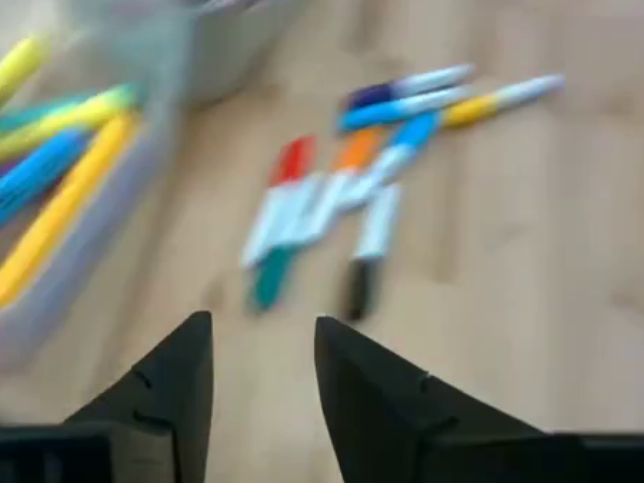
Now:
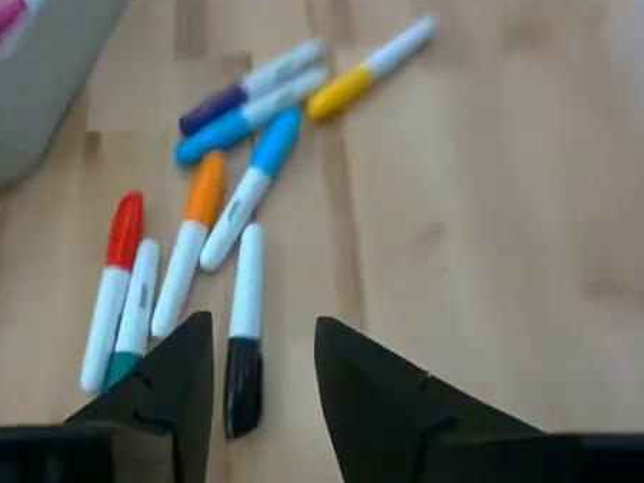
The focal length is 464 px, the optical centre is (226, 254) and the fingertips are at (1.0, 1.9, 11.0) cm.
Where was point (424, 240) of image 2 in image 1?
[507, 232]
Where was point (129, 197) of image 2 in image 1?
[303, 138]
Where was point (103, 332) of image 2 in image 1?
[268, 228]
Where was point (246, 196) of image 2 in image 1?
[389, 163]
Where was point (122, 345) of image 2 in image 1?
[285, 237]
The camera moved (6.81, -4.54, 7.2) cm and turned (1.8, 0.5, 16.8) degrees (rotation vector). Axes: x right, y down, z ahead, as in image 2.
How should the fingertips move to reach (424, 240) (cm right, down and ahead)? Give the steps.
Match in image 1: (507, 232)
Lens distortion: small
Without the rotation = (507, 232) rotated by (-1.8, -0.5, -16.8) degrees = (484, 168)
Shift in y = 168 − 240 = -72 px
Pixels from centre = 168 − 254 = -86 px
Depth = (focal length × move down − pixels from centre × move ahead) / shift = (464 × (-4.54) − (-86) × 7.2) / (-72) = (-2106.56 − (-619.2)) / (-72) = -1487.36 / (-72) = 20.7 cm
Right of the camera = (x − centre x) × depth / focal length = (424 − 226) × 20.7 / 464 = 8.8 cm
Down from the camera = (y − centre y) × depth / focal length = (240 − 254) × 20.7 / 464 = -0.6 cm
From the fingertips = (right, down, depth) − fingertips = (8.8, -0.6, 20.7) − (1.0, 1.9, 11.0) = (7.8, -2.5, 9.7) cm
Between the fingers? no
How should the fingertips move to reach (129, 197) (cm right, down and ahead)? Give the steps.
Match in image 1: (303, 138)
Lens distortion: small
Without the rotation = (303, 138) rotated by (-1.8, -0.5, -16.8) degrees = (264, 137)
Shift in x = 264 − 129 = 135 px
Pixels from centre = 264 − 226 = 38 px
Depth = (focal length × move right − pixels from centre × move ahead) / shift = (464 × 6.81 − 38 × 7.2) / 135 = (3159.84 − 273.6) / 135 = 2886.24 / 135 = 21.4 cm
Right of the camera = (x − centre x) × depth / focal length = (129 − 226) × 21.4 / 464 = -4.5 cm
Down from the camera = (y − centre y) × depth / focal length = (197 − 254) × 21.4 / 464 = -2.6 cm
From the fingertips = (right, down, depth) − fingertips = (-4.5, -2.6, 21.4) − (1.0, 1.9, 11.0) = (-5.5, -4.5, 10.4) cm
Between the fingers? no
